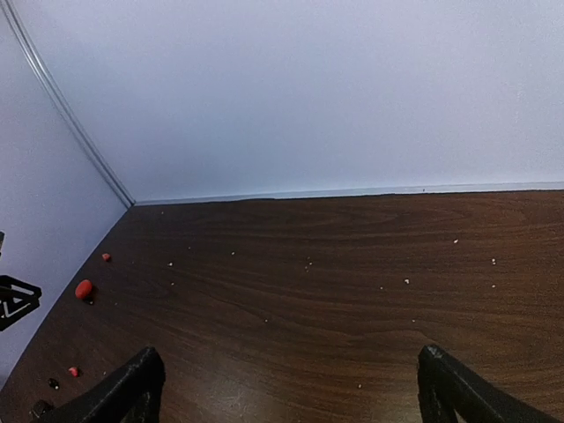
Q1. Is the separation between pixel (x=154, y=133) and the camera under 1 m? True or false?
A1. True

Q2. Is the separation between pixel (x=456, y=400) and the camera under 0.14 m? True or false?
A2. True

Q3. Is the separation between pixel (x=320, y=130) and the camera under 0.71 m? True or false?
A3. True

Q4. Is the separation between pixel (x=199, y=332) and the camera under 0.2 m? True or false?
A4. False

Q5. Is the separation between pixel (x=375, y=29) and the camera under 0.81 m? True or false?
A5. True

